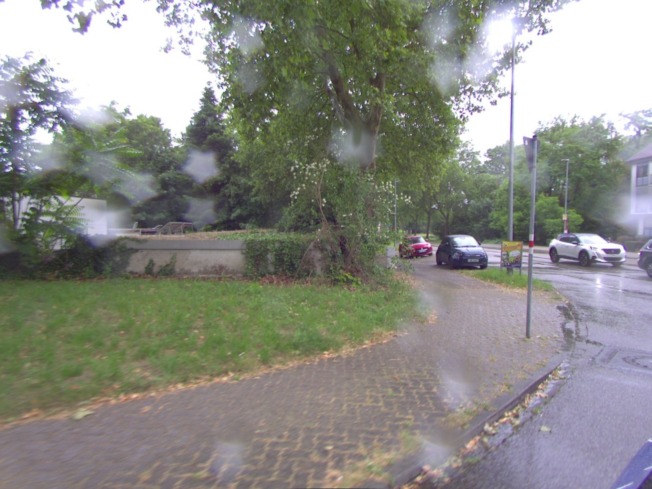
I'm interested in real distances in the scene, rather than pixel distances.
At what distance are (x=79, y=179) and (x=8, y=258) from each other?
227cm

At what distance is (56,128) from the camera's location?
395 inches

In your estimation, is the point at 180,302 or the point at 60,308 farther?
the point at 180,302

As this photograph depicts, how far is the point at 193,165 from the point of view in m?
37.5

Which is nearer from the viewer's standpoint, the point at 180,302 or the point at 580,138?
the point at 180,302

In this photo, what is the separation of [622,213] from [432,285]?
50.4 meters

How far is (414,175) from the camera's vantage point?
28705 millimetres

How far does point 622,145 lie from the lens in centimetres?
5245

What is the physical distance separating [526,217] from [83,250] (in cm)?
5068

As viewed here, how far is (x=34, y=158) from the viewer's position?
439 inches

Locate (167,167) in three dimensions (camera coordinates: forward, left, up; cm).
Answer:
(3978, 1546, 722)

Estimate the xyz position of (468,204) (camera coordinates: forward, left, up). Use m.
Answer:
(69.14, -24.64, 6.59)

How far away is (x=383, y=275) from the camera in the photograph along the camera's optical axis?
37.2 feet

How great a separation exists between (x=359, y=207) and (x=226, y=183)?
88.5 feet

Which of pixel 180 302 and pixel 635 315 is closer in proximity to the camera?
pixel 180 302

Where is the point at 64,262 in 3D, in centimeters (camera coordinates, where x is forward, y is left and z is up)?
(968, 613, -41)

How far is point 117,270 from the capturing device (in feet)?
32.4

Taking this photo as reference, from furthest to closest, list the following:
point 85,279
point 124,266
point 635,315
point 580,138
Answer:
point 580,138 → point 124,266 → point 85,279 → point 635,315

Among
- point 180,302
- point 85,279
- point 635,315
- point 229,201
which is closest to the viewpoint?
point 180,302

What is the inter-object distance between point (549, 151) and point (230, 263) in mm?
51319

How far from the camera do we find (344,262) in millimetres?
9874

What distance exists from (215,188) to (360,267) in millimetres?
30963

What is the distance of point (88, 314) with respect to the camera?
5.72 meters
